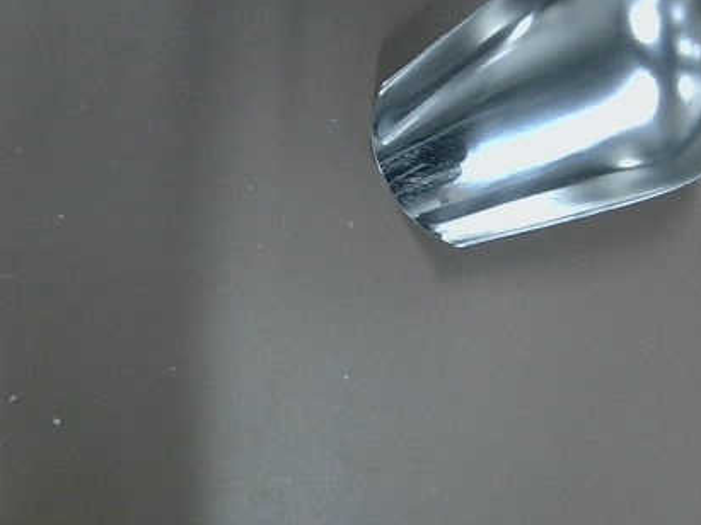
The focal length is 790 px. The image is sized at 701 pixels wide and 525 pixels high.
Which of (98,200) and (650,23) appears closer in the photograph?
(650,23)

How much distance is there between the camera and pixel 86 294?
0.322 m

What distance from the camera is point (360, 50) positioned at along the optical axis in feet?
1.026

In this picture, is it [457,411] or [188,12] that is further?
[457,411]

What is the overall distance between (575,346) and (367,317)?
89 millimetres

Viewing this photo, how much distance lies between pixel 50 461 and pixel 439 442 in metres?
0.159

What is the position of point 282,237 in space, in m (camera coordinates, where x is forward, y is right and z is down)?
(0.321, -0.028, -0.010)

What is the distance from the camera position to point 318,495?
1.096 feet

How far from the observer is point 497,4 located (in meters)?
0.292

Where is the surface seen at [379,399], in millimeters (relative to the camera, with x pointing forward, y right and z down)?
(330, 12, 57)

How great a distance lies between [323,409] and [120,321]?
90 millimetres

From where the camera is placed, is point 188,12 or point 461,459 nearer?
point 188,12

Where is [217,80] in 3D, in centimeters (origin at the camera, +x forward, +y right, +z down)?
(31.3, -5.3, -7.2)

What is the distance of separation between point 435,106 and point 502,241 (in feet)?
0.207

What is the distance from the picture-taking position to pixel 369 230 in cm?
32.2

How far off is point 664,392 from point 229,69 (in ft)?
0.740

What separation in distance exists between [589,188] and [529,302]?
5.4cm

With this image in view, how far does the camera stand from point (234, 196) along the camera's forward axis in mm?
318

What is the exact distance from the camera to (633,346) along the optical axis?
0.331 meters

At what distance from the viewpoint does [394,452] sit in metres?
0.333

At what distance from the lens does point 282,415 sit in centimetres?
33.0
